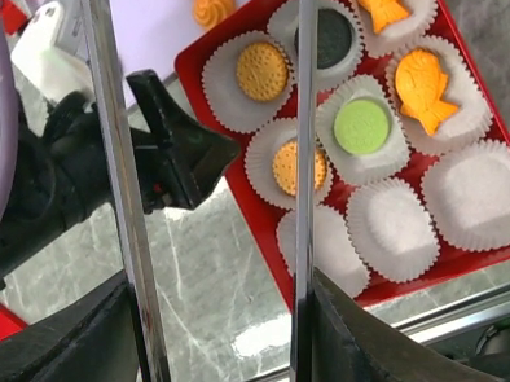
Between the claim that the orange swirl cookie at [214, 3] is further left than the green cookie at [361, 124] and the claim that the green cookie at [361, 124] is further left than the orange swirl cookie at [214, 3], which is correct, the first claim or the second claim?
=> the first claim
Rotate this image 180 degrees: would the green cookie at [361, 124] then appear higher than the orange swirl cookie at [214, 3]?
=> yes
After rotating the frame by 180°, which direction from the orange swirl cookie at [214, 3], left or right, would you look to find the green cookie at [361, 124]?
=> left
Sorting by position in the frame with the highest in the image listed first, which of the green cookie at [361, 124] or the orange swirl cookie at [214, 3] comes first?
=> the orange swirl cookie
